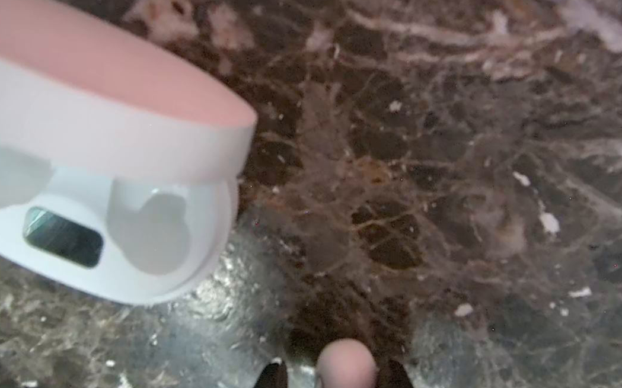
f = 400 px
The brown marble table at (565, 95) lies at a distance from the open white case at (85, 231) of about 10.6 cm.
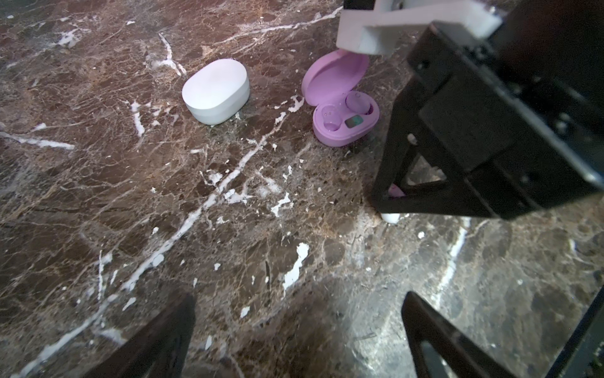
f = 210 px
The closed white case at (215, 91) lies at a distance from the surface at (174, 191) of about 8.3 cm.
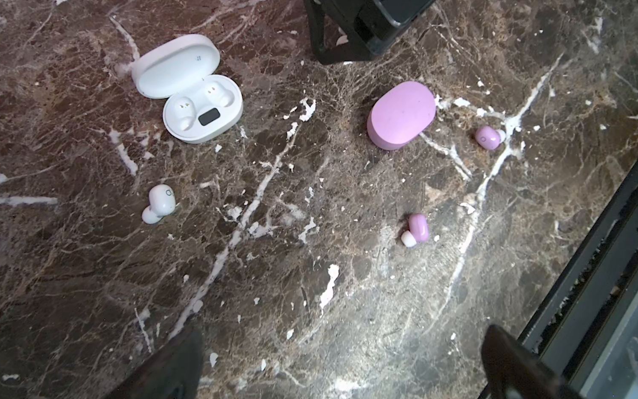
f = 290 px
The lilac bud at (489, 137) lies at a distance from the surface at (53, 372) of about 36.1 cm.
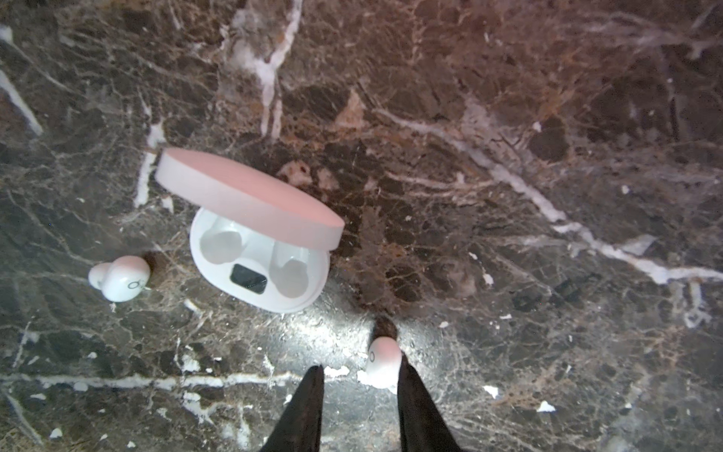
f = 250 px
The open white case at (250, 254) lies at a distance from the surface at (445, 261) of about 8.6 cm.
